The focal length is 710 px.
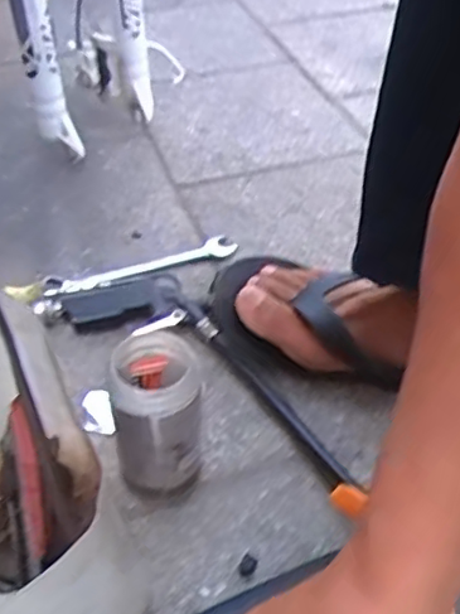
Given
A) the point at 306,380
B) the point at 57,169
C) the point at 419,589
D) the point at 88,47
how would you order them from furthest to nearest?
the point at 88,47
the point at 57,169
the point at 306,380
the point at 419,589

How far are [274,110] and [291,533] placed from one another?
0.63 metres

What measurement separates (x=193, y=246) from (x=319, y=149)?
24.4 cm

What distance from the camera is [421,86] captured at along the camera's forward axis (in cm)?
48.9

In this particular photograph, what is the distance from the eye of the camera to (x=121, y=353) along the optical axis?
1.475 ft

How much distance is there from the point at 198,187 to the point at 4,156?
269 mm

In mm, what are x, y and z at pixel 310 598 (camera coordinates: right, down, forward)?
(36, 132, 321)

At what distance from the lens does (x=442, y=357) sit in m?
0.30

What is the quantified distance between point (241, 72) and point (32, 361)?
2.438 feet

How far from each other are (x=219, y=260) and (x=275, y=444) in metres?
0.22

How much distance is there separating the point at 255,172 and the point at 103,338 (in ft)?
1.03

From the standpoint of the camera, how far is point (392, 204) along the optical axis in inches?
20.10

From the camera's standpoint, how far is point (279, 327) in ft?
1.80

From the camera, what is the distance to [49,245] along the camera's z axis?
2.377 feet

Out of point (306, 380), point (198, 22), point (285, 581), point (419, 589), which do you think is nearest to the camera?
point (419, 589)

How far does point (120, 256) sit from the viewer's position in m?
0.71

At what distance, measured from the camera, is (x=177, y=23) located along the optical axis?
1.26 m

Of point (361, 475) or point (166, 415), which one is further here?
point (361, 475)

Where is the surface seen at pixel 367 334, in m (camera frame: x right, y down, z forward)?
(0.102, 0.021, 0.532)

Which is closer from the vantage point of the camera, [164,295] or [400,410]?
[400,410]

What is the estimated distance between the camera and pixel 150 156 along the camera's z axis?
88.0 cm

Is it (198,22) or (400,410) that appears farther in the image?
(198,22)

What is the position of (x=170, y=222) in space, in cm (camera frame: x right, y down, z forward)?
(-6.3, -9.0, 75.3)
